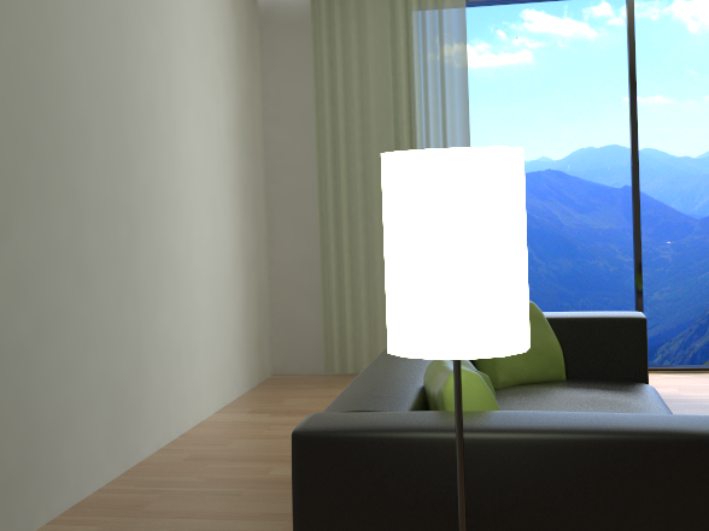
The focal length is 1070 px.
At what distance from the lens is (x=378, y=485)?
244cm

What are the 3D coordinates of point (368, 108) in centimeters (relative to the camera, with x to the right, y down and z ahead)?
(9, -102, 693)

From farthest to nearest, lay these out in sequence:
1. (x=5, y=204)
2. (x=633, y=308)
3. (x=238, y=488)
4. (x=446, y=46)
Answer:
(x=633, y=308) > (x=446, y=46) > (x=238, y=488) > (x=5, y=204)

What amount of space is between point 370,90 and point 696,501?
4.91m

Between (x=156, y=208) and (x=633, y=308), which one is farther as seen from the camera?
(x=633, y=308)

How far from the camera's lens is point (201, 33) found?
5.92 meters

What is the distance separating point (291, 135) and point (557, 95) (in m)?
6.49

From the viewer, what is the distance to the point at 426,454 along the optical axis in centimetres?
242

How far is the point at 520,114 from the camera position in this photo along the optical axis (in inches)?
509

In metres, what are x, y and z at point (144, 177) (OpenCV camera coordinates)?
(-0.99, -0.42, 5.01)

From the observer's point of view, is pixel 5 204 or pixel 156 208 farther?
pixel 156 208

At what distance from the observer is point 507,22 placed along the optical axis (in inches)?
507

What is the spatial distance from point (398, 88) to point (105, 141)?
277 centimetres

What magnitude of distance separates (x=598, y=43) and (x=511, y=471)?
36.6 ft

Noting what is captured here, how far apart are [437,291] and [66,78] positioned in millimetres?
2665

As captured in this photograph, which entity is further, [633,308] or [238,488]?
[633,308]

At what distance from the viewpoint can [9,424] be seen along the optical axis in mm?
3704

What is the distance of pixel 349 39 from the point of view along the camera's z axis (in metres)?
6.93

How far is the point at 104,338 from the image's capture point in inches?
178

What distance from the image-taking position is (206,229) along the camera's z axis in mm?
5932

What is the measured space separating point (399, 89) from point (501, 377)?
302cm

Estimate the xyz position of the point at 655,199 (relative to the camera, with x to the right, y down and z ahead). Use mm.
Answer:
(3570, -792, 12784)

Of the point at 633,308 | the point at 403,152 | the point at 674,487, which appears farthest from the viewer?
the point at 633,308
